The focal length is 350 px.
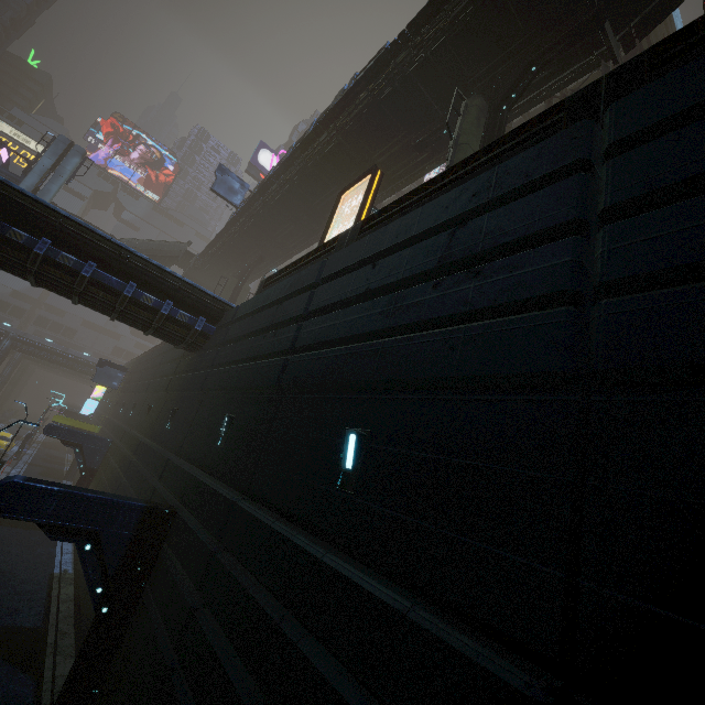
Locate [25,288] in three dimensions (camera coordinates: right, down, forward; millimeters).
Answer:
(-72967, -14396, 78750)

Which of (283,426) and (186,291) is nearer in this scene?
(283,426)

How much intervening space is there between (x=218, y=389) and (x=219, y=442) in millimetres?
2118

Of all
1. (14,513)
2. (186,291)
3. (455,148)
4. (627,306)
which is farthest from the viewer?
(186,291)

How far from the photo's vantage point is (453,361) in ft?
14.3

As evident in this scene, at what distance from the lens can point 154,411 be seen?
18.1 metres

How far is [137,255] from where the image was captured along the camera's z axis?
506 inches

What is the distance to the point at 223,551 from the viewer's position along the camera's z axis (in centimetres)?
668

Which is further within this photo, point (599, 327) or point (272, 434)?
point (272, 434)

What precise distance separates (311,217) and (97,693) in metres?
24.7

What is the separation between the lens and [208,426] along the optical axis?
10789 millimetres

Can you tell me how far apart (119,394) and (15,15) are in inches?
4075

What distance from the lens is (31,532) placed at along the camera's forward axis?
58.5 ft

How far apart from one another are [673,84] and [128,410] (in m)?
30.3

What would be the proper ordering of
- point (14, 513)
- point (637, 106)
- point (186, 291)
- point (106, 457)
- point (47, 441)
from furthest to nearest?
1. point (47, 441)
2. point (106, 457)
3. point (186, 291)
4. point (14, 513)
5. point (637, 106)

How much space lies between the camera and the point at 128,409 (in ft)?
84.8

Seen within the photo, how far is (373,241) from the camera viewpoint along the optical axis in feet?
24.3

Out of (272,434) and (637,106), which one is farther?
(272,434)

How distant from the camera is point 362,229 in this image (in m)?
9.24

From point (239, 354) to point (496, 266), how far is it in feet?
27.7

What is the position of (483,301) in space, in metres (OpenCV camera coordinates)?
(1.64, -0.64, 4.42)

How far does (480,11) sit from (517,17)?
1275mm

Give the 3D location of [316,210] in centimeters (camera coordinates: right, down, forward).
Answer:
(-249, -986, 2455)
